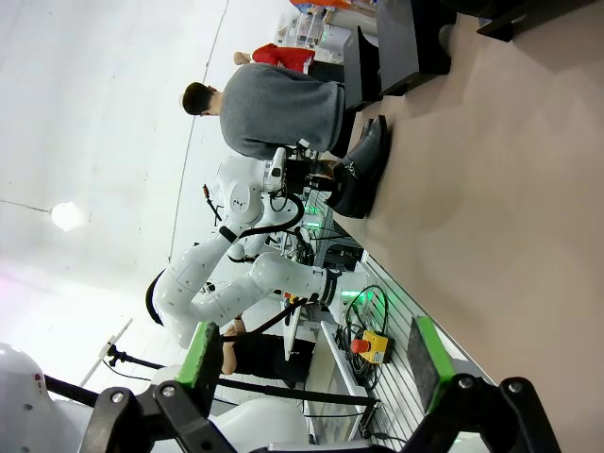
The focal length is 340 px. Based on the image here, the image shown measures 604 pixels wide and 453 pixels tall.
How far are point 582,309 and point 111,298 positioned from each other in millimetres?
4908

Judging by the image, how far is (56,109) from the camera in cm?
421.2

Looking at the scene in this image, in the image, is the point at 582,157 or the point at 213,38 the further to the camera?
the point at 213,38

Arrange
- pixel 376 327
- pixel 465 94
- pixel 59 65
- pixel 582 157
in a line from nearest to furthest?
pixel 582 157, pixel 465 94, pixel 376 327, pixel 59 65

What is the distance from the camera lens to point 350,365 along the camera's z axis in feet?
3.48

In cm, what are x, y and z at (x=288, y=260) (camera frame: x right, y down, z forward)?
(-4.6, 8.8, 108.8)

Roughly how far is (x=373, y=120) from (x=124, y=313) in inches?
165.38

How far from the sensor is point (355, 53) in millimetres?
938

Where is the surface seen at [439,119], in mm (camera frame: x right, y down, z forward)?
(250, -209, 568)

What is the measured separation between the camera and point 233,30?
15.788 ft

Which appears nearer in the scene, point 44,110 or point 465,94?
point 465,94

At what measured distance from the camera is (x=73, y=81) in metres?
4.21

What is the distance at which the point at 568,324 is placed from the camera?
0.766ft

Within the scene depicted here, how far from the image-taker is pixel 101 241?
4.85 m

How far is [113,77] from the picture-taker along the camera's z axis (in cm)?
443.0

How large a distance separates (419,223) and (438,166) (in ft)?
0.35

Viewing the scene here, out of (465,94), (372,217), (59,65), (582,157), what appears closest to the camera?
(582,157)

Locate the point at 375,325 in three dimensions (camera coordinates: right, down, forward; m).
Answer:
(0.221, 0.281, 1.006)

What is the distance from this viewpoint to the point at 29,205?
4.36 meters

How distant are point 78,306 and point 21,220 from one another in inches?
88.64

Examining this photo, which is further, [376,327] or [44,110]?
[44,110]

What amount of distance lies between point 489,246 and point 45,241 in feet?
20.20

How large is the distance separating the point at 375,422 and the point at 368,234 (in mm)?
517
